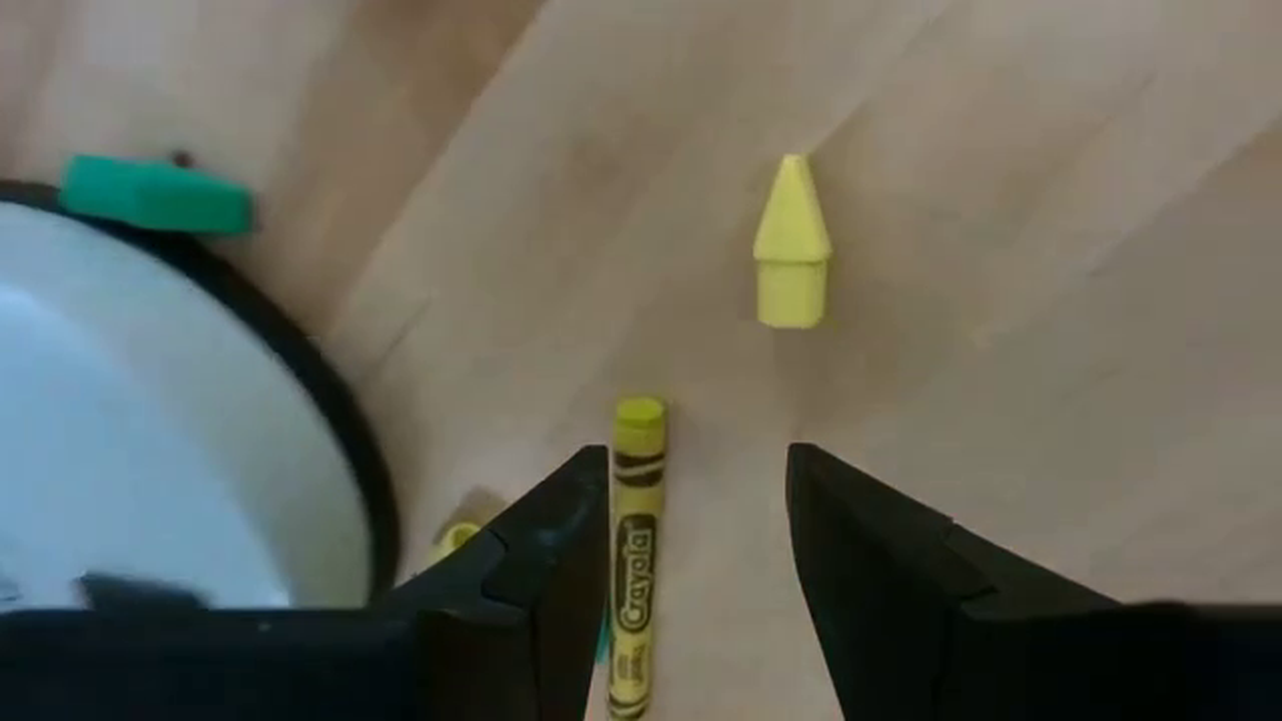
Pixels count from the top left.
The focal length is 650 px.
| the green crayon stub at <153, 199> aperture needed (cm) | 1.0 |
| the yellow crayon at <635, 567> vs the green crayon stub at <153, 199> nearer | green crayon stub |
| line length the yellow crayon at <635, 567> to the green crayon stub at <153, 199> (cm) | 9.7 |
